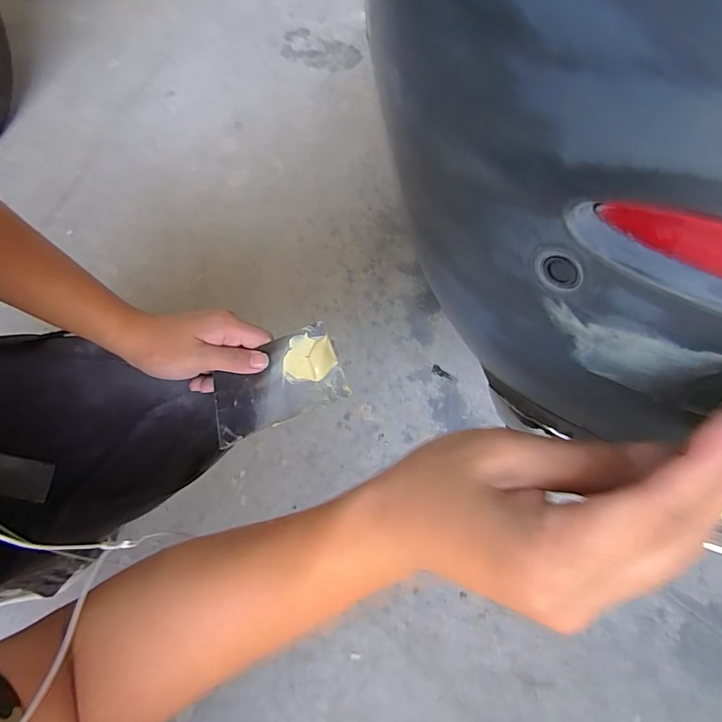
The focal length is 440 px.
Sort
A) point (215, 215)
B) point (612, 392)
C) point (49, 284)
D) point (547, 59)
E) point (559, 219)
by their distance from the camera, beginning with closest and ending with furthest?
point (547, 59) → point (559, 219) → point (612, 392) → point (49, 284) → point (215, 215)

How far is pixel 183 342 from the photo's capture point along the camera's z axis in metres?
0.37

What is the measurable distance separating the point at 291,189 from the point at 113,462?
78.3cm

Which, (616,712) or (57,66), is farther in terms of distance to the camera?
(57,66)

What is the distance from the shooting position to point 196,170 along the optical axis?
1.04 meters

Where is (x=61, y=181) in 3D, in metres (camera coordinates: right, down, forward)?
(-0.703, -0.420, 1.037)

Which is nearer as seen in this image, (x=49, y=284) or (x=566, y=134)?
(x=566, y=134)

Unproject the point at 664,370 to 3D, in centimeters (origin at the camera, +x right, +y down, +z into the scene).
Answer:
(12.7, 0.4, 18.5)

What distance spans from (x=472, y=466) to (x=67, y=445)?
1.154 feet

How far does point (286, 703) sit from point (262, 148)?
108.7cm

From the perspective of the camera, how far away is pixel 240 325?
0.40 m

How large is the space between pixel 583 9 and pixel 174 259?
877 millimetres

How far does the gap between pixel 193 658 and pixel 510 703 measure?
0.47 meters

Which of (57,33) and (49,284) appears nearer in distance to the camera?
(49,284)

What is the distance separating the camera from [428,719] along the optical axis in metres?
0.52

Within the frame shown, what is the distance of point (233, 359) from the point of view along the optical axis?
39.1 centimetres

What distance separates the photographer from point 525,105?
151 millimetres

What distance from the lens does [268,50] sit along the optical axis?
128.3 centimetres

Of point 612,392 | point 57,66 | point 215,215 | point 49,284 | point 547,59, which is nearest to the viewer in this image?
point 547,59

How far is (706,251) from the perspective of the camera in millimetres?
150

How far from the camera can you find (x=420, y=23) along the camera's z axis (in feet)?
0.60

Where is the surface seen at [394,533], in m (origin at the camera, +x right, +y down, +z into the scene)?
(0.015, 0.076, 0.195)

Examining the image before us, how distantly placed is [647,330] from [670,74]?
3.56 inches
